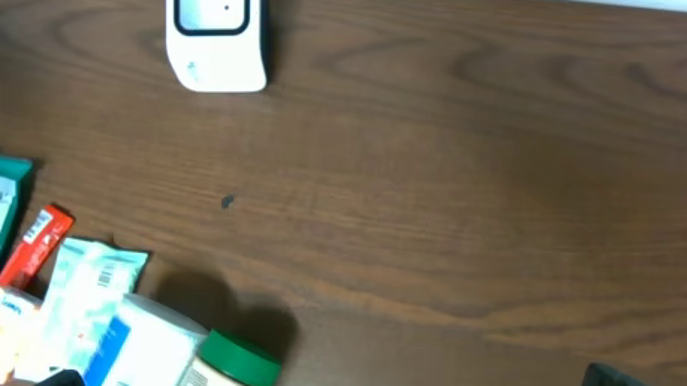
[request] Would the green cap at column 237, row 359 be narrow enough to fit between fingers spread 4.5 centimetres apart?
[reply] yes
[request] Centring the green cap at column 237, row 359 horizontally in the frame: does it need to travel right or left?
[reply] right
